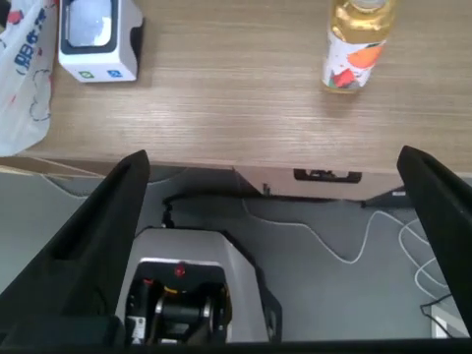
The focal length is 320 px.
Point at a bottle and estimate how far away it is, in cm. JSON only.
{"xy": [362, 18], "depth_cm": 28.7}
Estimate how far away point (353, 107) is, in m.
0.428
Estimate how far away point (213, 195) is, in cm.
119.0
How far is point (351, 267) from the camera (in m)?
1.080
